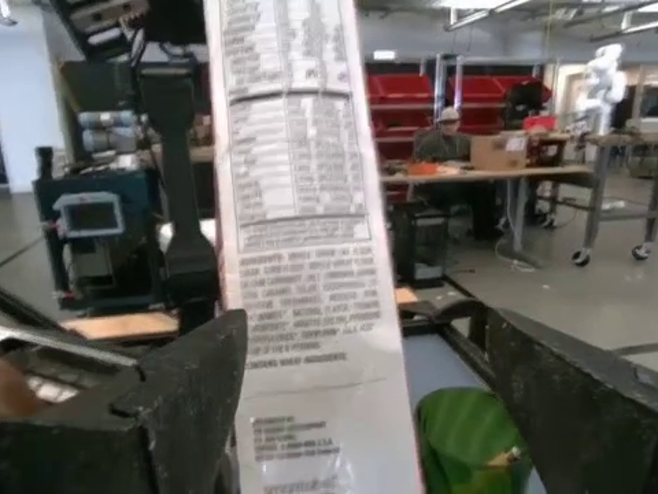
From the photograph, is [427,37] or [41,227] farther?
[427,37]

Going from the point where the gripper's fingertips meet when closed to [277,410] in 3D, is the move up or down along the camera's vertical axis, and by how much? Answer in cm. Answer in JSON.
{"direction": "down", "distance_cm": 2.7}

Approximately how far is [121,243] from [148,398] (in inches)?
109.28

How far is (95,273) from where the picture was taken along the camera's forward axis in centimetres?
251.9

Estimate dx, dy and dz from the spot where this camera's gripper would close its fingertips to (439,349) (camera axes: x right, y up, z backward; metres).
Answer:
(0.149, -0.127, -0.520)

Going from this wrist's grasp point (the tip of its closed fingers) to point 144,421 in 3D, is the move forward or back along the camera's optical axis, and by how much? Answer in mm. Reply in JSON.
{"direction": "back", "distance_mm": 52}

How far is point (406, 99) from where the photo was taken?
4.025 m

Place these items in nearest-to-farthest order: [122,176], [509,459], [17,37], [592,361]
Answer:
[592,361] → [509,459] → [122,176] → [17,37]

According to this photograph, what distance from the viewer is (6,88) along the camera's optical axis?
443.0cm

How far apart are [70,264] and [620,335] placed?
301.0cm

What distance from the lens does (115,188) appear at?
2.331m

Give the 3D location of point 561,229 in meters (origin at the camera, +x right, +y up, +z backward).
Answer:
(2.145, 0.159, -4.062)

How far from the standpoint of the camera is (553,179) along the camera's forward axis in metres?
3.297

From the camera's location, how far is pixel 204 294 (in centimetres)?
60.0

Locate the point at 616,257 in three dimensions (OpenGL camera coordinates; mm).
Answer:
(2208, -78, -3374)

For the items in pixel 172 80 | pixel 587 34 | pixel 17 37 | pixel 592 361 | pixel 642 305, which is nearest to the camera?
pixel 592 361

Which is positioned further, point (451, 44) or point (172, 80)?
point (451, 44)

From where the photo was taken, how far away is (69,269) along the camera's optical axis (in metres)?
2.530

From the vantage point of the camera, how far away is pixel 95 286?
2.554 meters

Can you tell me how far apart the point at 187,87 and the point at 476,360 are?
0.544 meters

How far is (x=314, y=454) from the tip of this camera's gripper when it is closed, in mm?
44

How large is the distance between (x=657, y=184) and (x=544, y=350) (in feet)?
13.325

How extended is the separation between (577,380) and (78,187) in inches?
103.59

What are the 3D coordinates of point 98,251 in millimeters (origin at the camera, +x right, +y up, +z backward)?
(-1316, -27, -2467)

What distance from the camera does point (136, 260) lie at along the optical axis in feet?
8.674

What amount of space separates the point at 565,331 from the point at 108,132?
8.772ft
